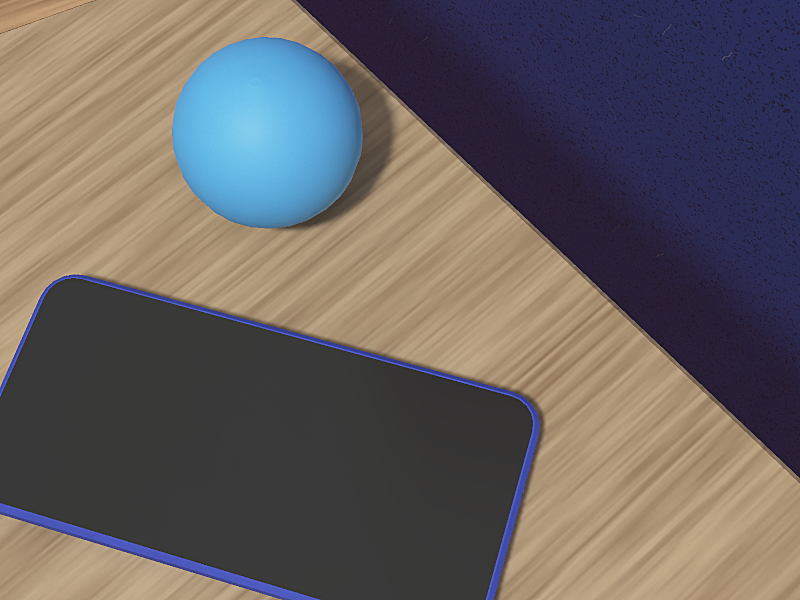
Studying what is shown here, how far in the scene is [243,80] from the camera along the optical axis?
376mm

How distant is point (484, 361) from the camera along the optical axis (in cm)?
40.0

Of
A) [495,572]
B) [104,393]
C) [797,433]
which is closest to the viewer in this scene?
[495,572]

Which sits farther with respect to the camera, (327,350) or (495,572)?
(327,350)

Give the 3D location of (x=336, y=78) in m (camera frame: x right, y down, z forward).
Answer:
(-0.018, -0.064, 0.389)

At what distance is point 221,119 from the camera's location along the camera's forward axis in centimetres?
37.5

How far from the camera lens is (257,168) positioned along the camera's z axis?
0.376 m

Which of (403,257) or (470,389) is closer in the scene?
(470,389)

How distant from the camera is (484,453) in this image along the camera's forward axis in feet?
1.248

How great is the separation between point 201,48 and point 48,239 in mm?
83

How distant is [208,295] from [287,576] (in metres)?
0.093

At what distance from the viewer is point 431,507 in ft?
1.229

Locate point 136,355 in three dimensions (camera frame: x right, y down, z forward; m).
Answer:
(-0.078, 0.016, 0.396)

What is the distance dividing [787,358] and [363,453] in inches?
23.41

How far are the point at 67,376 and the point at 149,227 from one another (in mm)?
57

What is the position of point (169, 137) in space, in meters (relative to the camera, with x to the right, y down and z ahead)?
(-0.075, -0.053, 0.435)

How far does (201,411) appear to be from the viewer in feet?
1.274

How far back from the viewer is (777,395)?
3.150 feet

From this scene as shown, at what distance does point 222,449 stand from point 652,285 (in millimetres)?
670

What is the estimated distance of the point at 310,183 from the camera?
383 mm

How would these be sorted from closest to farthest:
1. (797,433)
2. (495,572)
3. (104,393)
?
1. (495,572)
2. (104,393)
3. (797,433)

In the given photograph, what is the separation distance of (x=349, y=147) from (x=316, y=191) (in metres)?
0.016
